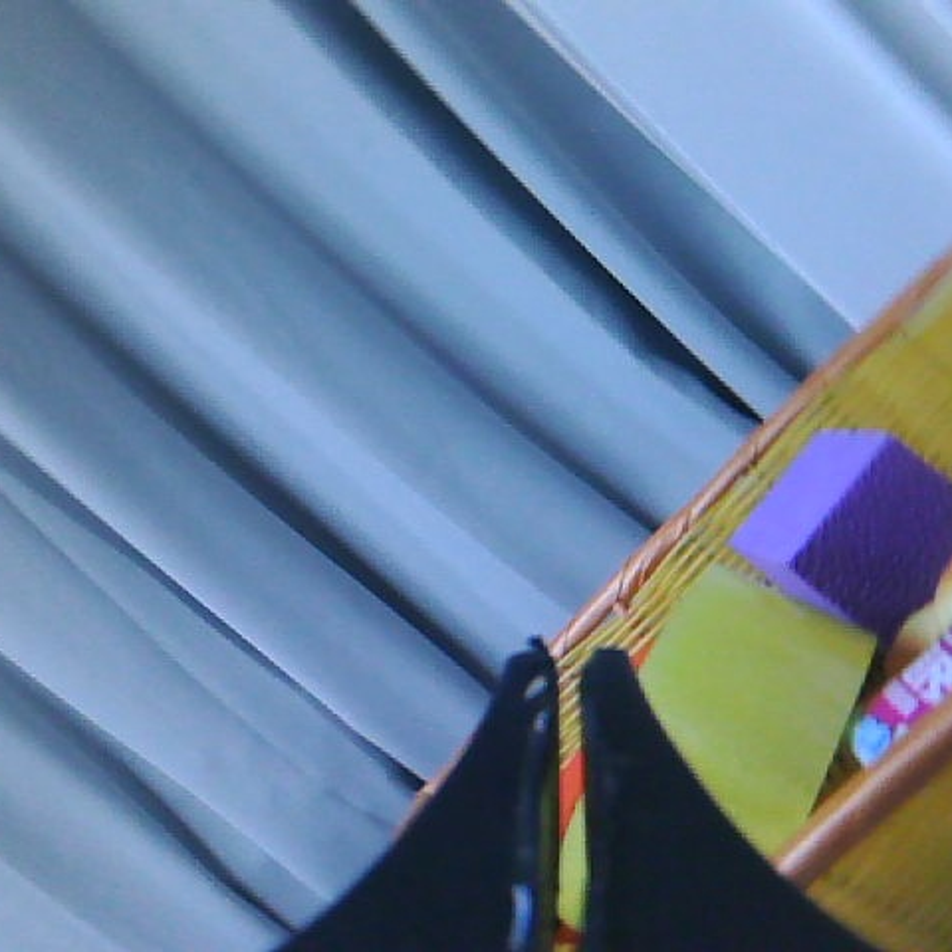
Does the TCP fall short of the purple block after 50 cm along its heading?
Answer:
nope
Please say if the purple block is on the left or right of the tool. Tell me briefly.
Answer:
With the gripper as reference, the purple block sits to the right.
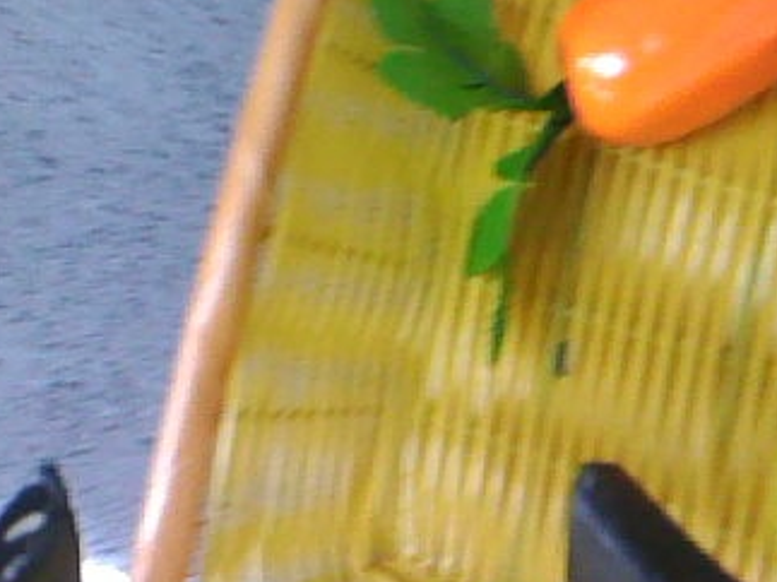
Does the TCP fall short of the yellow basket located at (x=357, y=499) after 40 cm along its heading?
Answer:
nope
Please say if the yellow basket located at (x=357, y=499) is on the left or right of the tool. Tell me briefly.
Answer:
With the gripper as reference, the yellow basket located at (x=357, y=499) sits to the right.
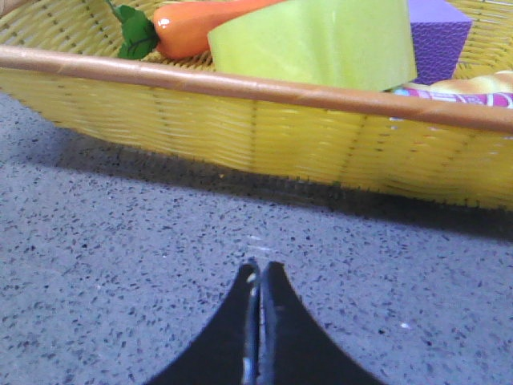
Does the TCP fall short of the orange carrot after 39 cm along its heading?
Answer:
nope
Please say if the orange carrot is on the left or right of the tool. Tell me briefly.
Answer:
With the gripper as reference, the orange carrot sits to the left.
